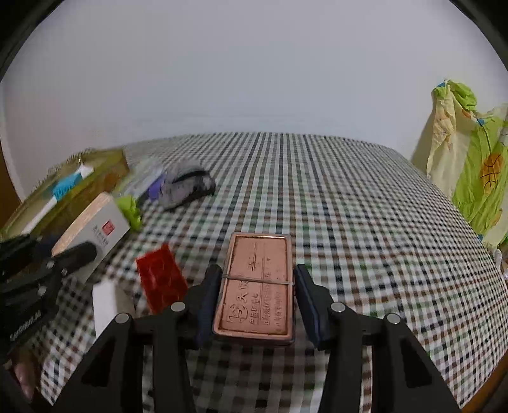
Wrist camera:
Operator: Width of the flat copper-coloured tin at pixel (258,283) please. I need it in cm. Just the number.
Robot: 4.1
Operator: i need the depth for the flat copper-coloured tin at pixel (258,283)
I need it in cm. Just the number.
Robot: 11.0
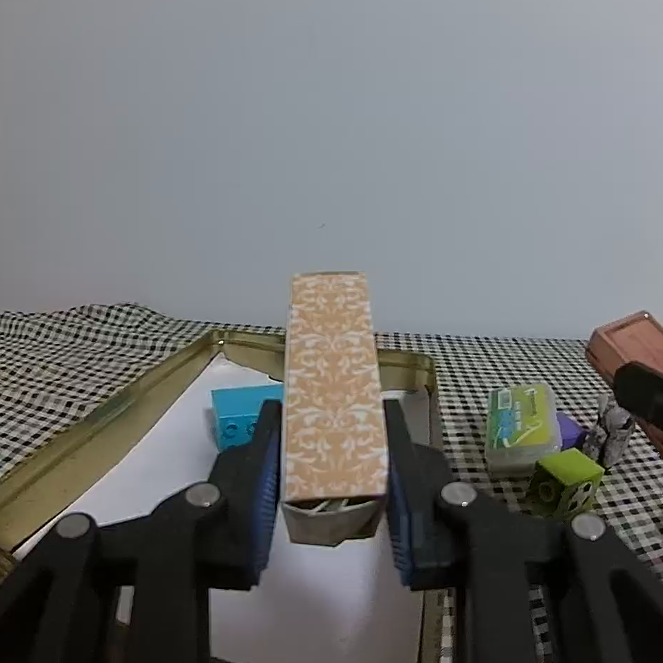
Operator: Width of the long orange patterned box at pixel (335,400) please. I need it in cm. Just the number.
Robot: 2.4
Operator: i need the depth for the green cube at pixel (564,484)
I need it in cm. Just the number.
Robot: 18.9
